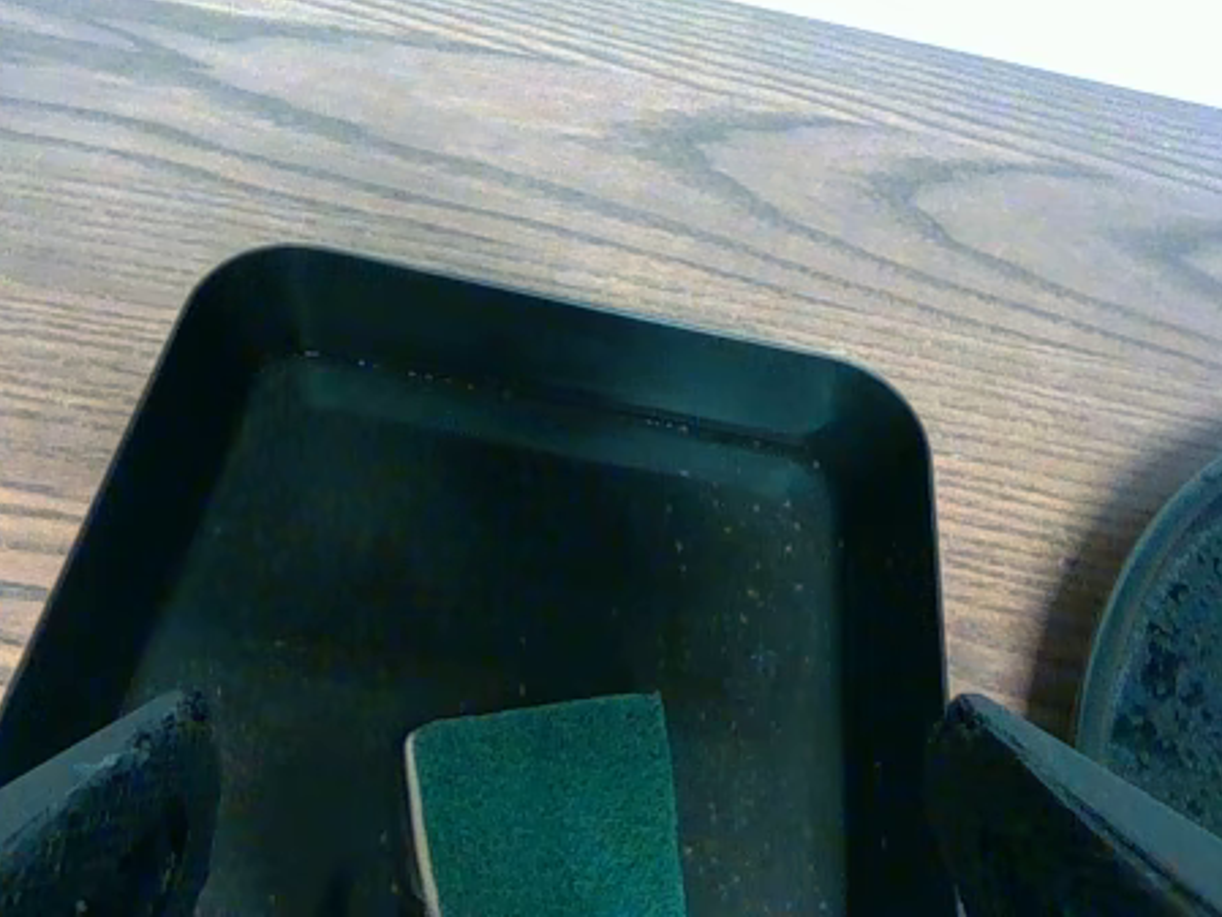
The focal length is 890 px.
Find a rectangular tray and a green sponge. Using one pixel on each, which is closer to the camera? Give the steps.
Rectangular tray: at (474, 499), depth ~ 24.3 cm
Green sponge: at (542, 782), depth ~ 17.9 cm
Depths: 17.9 < 24.3
Answer: green sponge
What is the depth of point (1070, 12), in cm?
37.1
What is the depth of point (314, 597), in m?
0.22
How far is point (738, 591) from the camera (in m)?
0.24
